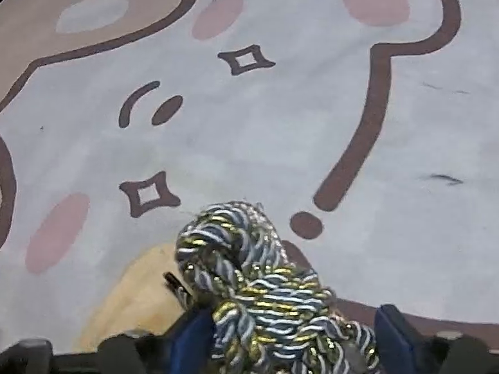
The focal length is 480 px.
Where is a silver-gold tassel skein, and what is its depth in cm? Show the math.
Position in the image: (285, 346)
Endpoints: (217, 367), (317, 276)
Apparent size = √((317 - 217)² + (367 - 276)²) = 135 px
True size ≈ 4.0 cm
Distance = focal length × true size / apparent size = 480 × 4.0 / 135 = 14.2 cm
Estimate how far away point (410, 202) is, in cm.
21.8
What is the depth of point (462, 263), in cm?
20.1
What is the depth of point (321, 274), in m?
0.205
